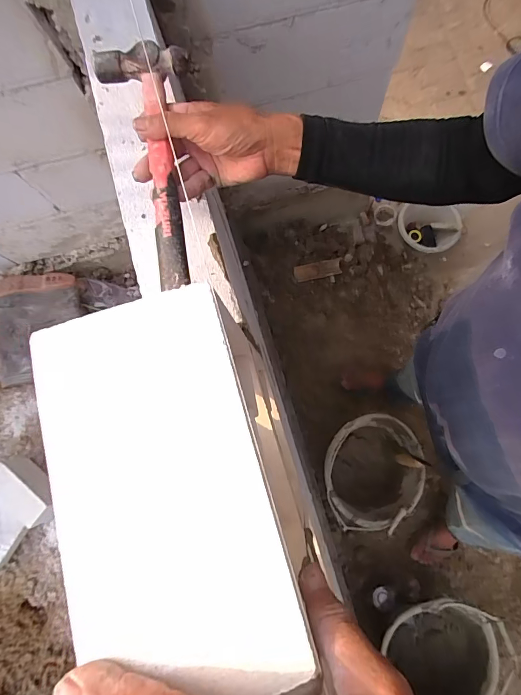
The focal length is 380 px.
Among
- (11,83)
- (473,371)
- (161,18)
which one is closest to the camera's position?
(473,371)

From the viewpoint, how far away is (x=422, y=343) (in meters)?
0.638

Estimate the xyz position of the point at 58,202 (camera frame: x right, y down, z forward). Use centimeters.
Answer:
(-50.8, -38.5, 99.8)

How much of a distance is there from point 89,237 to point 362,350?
993 millimetres

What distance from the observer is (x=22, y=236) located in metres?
1.086

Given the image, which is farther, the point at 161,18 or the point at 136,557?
the point at 161,18

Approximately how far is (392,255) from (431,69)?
0.917m

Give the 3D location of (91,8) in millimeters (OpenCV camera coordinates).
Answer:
(-217, -446, 473)

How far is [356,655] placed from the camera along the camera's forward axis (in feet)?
0.625

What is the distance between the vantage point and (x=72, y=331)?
22.1cm

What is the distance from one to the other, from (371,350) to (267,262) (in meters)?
0.513

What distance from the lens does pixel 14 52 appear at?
611mm

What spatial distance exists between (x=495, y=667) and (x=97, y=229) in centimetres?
158.1

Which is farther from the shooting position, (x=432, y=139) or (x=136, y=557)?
(x=432, y=139)

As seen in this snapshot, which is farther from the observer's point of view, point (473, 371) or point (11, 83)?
point (11, 83)

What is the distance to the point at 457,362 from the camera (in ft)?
1.296

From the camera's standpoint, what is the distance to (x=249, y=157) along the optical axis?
0.374 meters

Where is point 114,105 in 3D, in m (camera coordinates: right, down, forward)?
(-0.176, -0.303, 0.459)

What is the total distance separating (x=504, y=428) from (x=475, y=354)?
7.4 centimetres

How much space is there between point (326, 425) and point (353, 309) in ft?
1.557

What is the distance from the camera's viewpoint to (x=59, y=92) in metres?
0.703

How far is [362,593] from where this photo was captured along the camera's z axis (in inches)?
45.53

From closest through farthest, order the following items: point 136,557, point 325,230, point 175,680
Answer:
point 175,680 < point 136,557 < point 325,230
